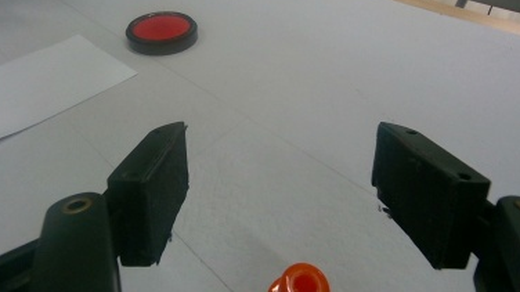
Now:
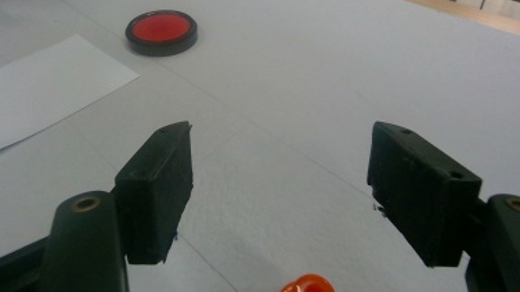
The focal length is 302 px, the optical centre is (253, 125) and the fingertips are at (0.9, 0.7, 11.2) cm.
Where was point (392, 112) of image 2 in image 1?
[394, 111]
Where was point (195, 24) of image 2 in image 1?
[195, 24]
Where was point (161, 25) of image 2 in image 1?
[161, 26]
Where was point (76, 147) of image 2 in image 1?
[71, 140]
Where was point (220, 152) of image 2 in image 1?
[215, 147]
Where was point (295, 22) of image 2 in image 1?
[296, 24]
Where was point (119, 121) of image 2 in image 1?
[115, 116]
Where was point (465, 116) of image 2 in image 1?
[470, 115]
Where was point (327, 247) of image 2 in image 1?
[323, 242]
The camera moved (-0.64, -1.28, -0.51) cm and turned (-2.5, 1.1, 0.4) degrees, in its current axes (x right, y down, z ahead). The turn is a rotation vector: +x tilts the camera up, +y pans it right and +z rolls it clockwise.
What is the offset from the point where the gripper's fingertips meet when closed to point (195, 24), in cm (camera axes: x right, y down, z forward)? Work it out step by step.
Same point in image 1: (195, 24)
Lens distortion: small
Corrected for the turn = (195, 24) rotated by (2.5, -1.1, -0.4) degrees = (187, 9)
Shift in y = 9 − 24 = -15 px
Pixels from centre = 9 − 125 = -116 px
Depth = (focal length × move down − pixels from centre × move ahead) / shift = (302 × (-1.28) − (-116) × (-0.51)) / (-15) = (-386.56 − 59.16) / (-15) = -445.72 / (-15) = 29.7 cm
Right of the camera = (x − centre x) × depth / focal length = (195 − 253) × 29.7 / 302 = -5.7 cm
Down from the camera = (y − centre y) × depth / focal length = (24 − 125) × 29.7 / 302 = -9.9 cm
From the fingertips = (right, down, depth) − fingertips = (-5.7, -9.9, 29.7) − (0.9, 0.7, 11.2) = (-6.6, -10.6, 18.5) cm
Is that point where the fingertips would close? no
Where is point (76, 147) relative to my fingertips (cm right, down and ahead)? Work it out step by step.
Same point in image 1: (71, 140)
Lens distortion: small
Corrected for the turn = (71, 140) rotated by (2.5, -1.1, -0.4) degrees = (63, 128)
Shift in y = 128 − 147 = -19 px
Pixels from centre = 128 − 125 = 3 px
Depth = (focal length × move down − pixels from centre × move ahead) / shift = (302 × (-1.28) − 3 × (-0.51)) / (-19) = (-386.56 − (-1.53)) / (-19) = -385.03 / (-19) = 20.3 cm
Right of the camera = (x − centre x) × depth / focal length = (76 − 253) × 20.3 / 302 = -11.9 cm
Down from the camera = (y − centre y) × depth / focal length = (147 − 125) × 20.3 / 302 = 1.5 cm
From the fingertips = (right, down, depth) − fingertips = (-11.9, 1.5, 20.3) − (0.9, 0.7, 11.2) = (-12.8, 0.8, 9.1) cm
Is that point where the fingertips would close? no
